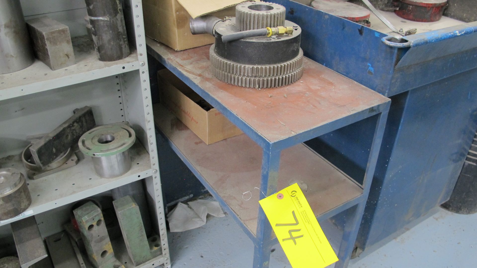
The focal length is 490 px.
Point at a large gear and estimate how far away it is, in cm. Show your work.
Pixel: (254, 67)
Opposite edges: (210, 62), (299, 67)
Apparent size = √((299 - 210)² + (67 - 62)²) = 89 px
True size ≈ 23.6 cm
Depth = focal length · true size / apparent size = 490 · 23.6 / 89 = 129.9 cm
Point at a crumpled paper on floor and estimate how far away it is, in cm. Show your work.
Pixel: (192, 214)
Opposite edges: (169, 222), (220, 206)
Apparent size = √((220 - 169)² + (222 - 206)²) = 53 px
True size ≈ 21.7 cm
Depth = focal length · true size / apparent size = 490 · 21.7 / 53 = 200.6 cm
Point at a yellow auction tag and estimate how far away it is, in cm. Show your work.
Pixel: (298, 229)
Opposite edges: (276, 193), (321, 267)
Apparent size = √((321 - 276)² + (267 - 193)²) = 87 px
True size ≈ 21.9 cm
Depth = focal length · true size / apparent size = 490 · 21.9 / 87 = 123.3 cm
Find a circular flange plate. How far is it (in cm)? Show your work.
Pixel: (107, 140)
Opposite edges: (79, 146), (135, 134)
Apparent size = √((135 - 79)² + (146 - 134)²) = 57 px
True size ≈ 17.9 cm
Depth = focal length · true size / apparent size = 490 · 17.9 / 57 = 153.9 cm
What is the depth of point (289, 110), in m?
1.235
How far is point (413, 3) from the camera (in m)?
1.594
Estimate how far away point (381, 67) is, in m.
1.280
